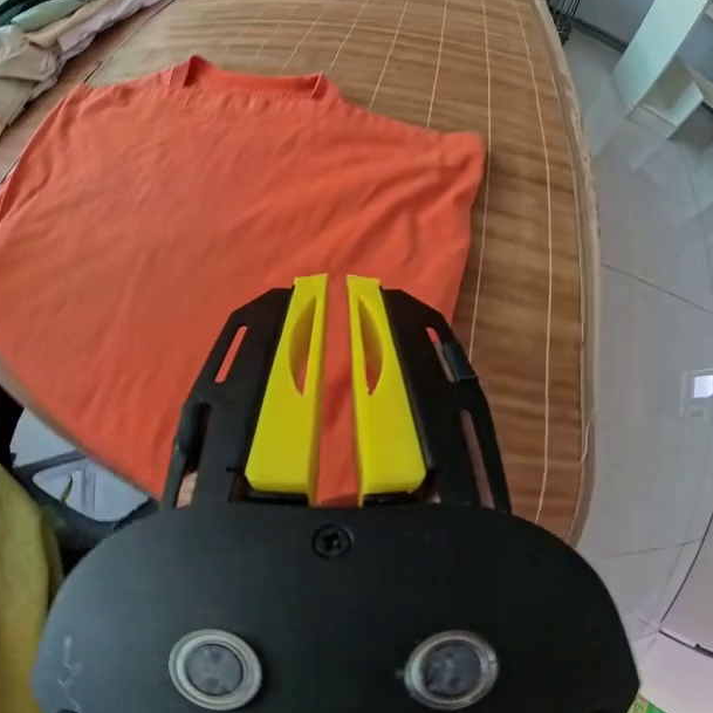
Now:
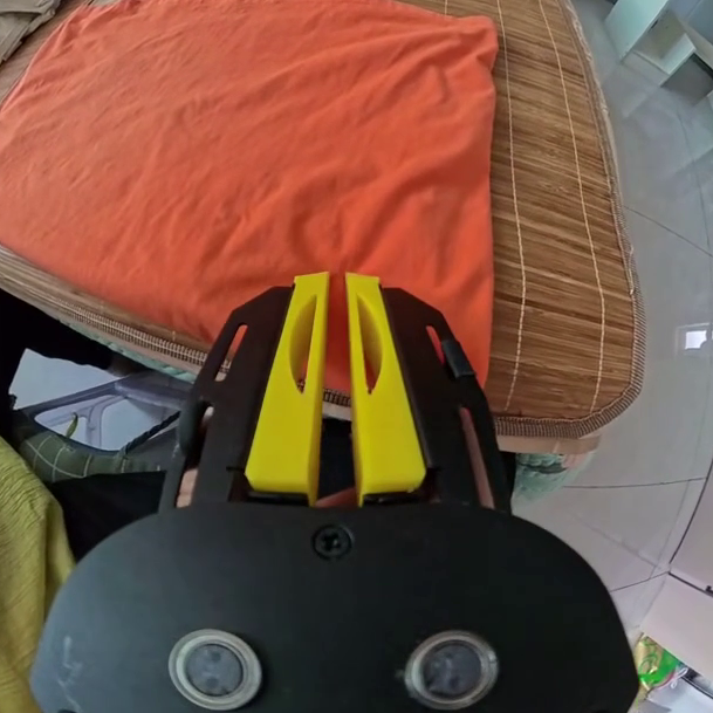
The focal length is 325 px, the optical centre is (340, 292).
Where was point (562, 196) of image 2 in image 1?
[525, 355]
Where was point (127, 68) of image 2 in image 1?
[112, 178]
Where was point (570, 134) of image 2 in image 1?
[548, 274]
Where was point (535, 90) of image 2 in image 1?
[516, 221]
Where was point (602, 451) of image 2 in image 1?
[587, 526]
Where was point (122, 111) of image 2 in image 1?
[104, 235]
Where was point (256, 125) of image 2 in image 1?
[223, 279]
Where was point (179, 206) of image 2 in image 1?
[150, 364]
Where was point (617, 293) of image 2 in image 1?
[562, 461]
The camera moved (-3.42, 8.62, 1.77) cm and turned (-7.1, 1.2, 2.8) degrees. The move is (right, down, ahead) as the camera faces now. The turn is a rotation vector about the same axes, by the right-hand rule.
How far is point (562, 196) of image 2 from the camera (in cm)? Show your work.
Same point in image 1: (525, 355)
Lens distortion: too large to triangulate
Estimated depth ~ 20.9 cm
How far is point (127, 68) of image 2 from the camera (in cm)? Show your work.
Same point in image 1: (112, 178)
Lens distortion: too large to triangulate
Estimated depth ~ 24.3 cm
